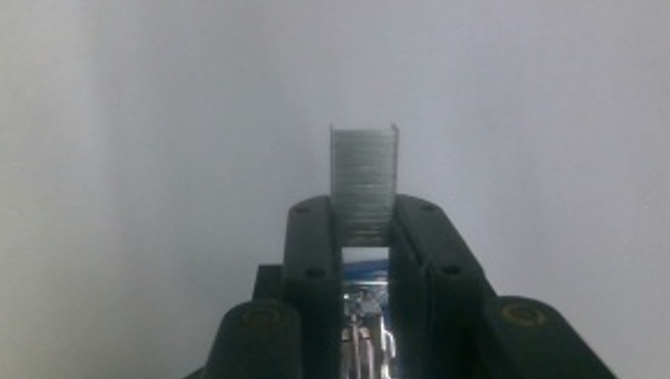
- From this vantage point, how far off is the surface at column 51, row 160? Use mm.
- 181 millimeters.
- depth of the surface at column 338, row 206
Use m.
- 0.099 meters.
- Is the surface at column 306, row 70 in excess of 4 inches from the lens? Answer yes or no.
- Yes.
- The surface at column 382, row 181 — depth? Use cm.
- 9.8 centimeters.
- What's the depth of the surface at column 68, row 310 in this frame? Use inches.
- 7.1 inches.
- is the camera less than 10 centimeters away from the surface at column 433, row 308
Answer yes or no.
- Yes.
